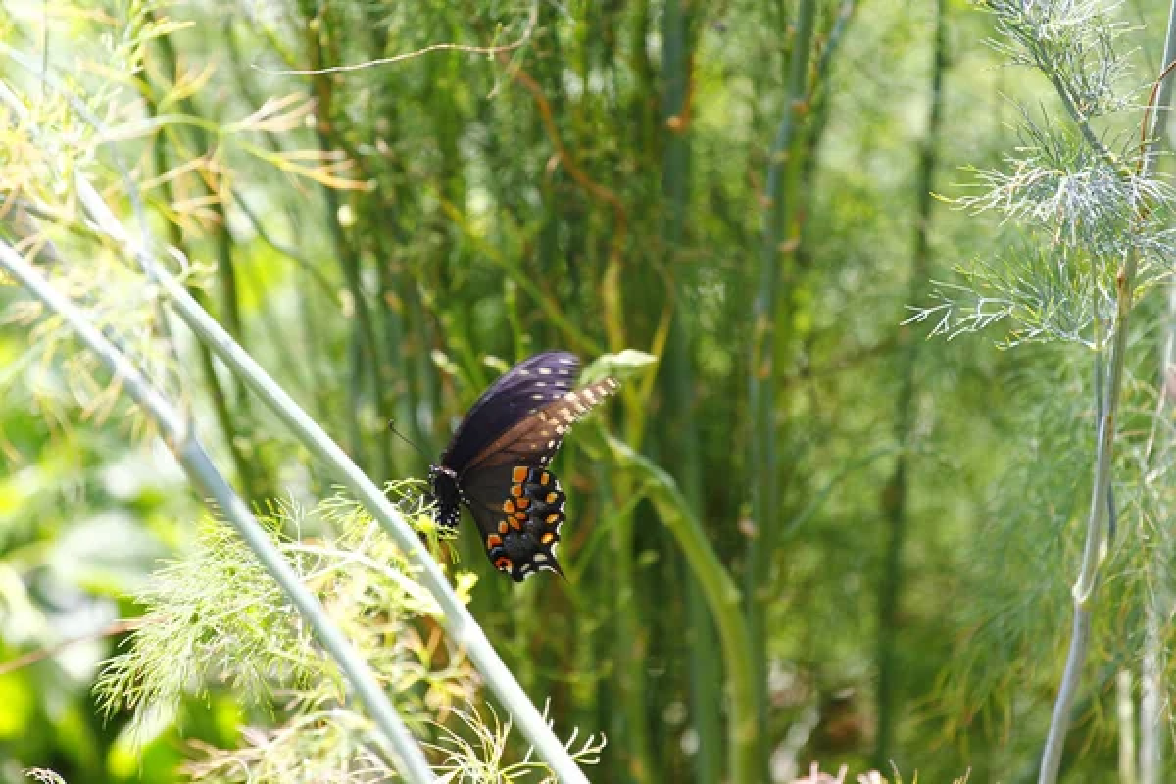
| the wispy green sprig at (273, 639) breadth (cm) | 5.9 |
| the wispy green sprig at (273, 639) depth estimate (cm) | 51.9 |
